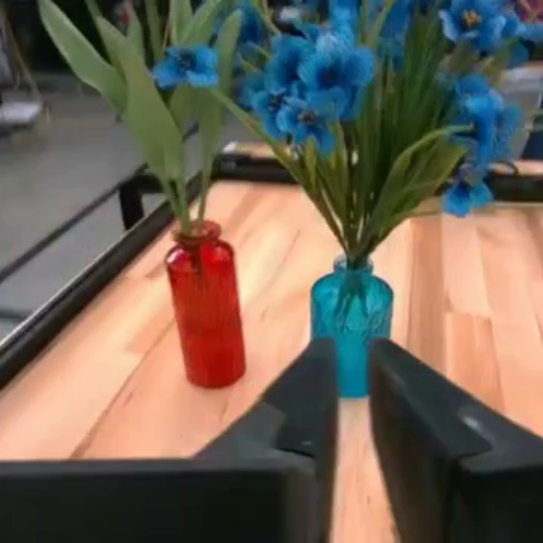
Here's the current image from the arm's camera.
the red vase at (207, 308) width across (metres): 0.049
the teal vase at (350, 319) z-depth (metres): 0.361
